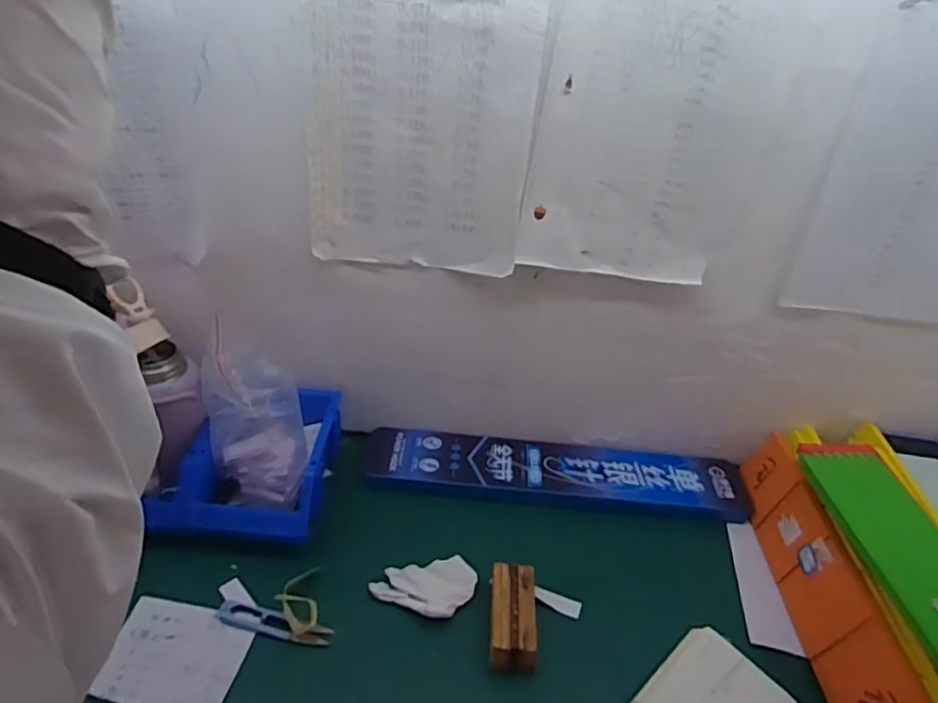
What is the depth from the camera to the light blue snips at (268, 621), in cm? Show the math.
Opposite edges: (218, 608), (330, 640)
Real size parallel to the image plane ≈ 10.5 cm
Size in pixels = √((330 - 218)² + (640 - 608)²) = 116 px
Focal length ≈ 640 px
Depth = focal length · real size / size in pixels = 640 · 10.5 / 116 = 57.9 cm
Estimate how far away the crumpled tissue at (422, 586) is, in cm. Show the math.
Opposite edges: (371, 595), (477, 575)
Real size parallel to the image plane ≈ 10.4 cm
Size in pixels = √((477 - 371)² + (595 - 575)²) = 108 px
Depth = focal length · real size / size in pixels = 640 · 10.4 / 108 = 61.6 cm
